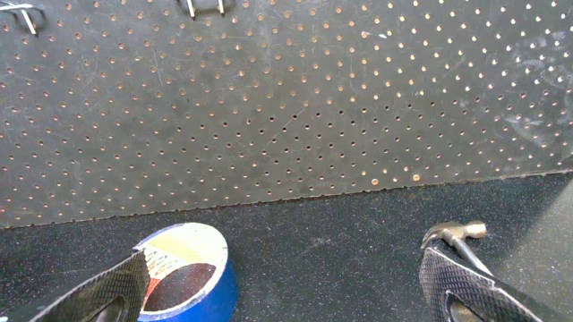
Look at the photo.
Measured left/right from the fingertips, the blue tape roll sits 2 inches to the left.
Right now, the hammer is 9 inches from the gripper tips.
The along-axis distance from the fingertips to the blue tape roll works out to 2 inches.
